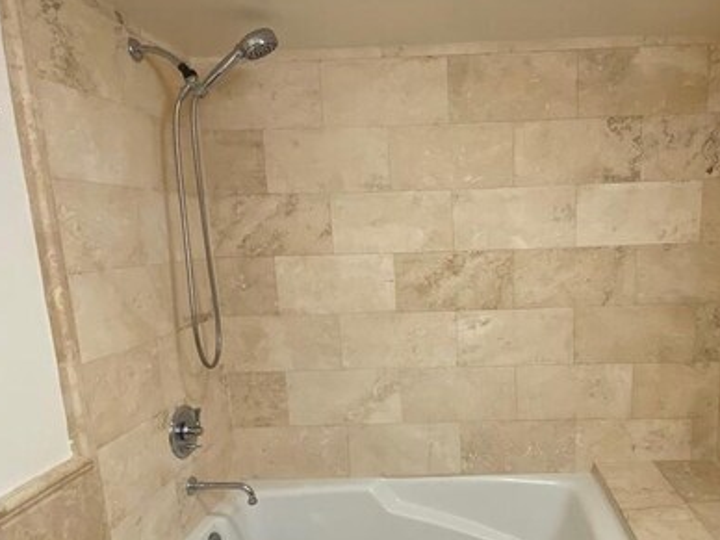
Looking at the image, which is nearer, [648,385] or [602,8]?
[602,8]

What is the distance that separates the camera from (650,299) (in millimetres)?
2010

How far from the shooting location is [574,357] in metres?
2.07

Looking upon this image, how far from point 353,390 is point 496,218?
2.88 feet

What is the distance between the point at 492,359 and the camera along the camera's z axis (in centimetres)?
213

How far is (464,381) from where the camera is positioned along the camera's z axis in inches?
84.9

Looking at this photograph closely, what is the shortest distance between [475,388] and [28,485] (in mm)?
1439

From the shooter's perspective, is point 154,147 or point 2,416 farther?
point 154,147

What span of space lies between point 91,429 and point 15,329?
0.33 metres

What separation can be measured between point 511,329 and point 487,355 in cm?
14

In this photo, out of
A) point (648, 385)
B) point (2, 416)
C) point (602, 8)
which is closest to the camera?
point (2, 416)

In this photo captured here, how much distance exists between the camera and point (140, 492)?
1.72 meters

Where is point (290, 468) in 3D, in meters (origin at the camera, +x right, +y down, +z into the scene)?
(-0.28, 0.83, 2.32)

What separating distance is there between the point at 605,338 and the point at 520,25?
45.2 inches

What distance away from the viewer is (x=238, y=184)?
7.42 feet

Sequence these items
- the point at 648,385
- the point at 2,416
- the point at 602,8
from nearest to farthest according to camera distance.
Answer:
the point at 2,416
the point at 602,8
the point at 648,385

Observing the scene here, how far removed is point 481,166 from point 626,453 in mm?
1279

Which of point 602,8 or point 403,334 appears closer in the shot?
point 602,8

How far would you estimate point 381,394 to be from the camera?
2222 millimetres

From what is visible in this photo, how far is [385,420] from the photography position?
2230mm

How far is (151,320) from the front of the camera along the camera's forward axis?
1.86 meters

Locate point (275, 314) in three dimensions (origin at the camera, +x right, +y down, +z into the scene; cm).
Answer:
(-31, 18, 227)

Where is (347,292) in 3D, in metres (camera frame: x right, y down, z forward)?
(-0.04, 0.09, 2.21)
